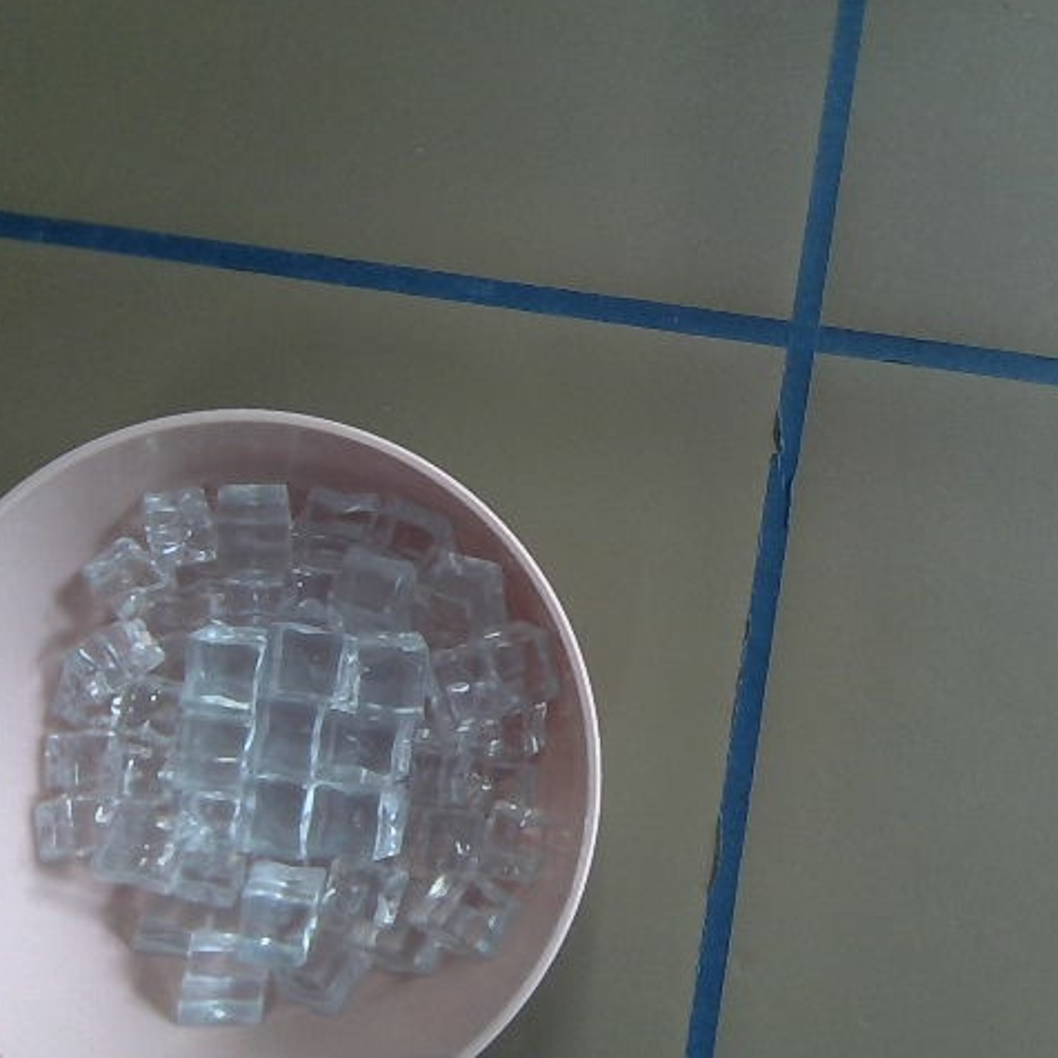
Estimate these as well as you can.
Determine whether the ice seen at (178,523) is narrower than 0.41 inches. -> no
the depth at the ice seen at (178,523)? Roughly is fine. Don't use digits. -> thirteen inches
